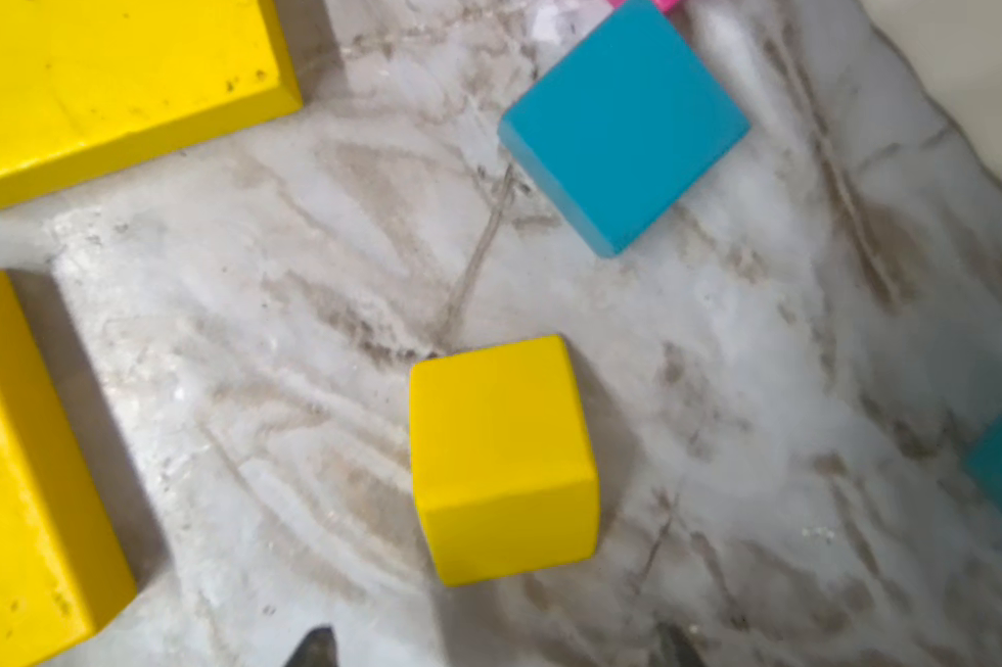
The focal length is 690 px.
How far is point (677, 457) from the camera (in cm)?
12.4
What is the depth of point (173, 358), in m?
0.12
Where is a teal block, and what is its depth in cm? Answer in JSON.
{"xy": [628, 121], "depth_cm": 11.0}
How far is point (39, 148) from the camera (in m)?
0.11
